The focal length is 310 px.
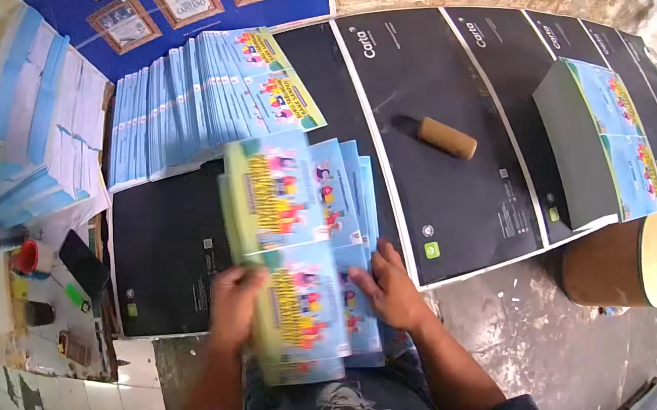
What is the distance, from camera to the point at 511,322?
1.156 m

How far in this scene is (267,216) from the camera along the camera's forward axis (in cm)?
38.9

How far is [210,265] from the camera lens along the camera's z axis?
0.512 metres

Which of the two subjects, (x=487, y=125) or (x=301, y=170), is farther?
(x=487, y=125)

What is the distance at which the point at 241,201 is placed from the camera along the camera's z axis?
391 millimetres

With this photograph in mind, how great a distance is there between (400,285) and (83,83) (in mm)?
745

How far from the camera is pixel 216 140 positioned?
1.691ft

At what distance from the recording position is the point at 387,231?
49.0 centimetres

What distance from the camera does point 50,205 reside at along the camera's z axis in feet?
1.562

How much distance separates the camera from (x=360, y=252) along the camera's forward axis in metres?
0.435

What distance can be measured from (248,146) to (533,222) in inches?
20.61

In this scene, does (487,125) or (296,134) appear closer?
(296,134)

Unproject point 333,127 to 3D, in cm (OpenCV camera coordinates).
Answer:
(1.1, -14.3, 55.9)

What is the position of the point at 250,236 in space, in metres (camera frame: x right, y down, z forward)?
(-0.099, 0.039, 0.385)

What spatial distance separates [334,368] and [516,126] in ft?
1.847

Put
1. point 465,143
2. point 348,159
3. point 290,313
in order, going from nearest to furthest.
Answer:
point 290,313 < point 348,159 < point 465,143

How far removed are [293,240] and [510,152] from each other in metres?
0.461

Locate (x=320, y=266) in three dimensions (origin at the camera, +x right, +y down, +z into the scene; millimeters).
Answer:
(-9, 77, 386)

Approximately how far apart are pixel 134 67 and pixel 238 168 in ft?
1.641

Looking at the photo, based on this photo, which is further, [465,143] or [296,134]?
[465,143]

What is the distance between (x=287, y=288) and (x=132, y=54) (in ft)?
2.117

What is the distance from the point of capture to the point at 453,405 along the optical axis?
13.43 inches

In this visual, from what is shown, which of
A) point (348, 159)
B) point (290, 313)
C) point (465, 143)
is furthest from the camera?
point (465, 143)
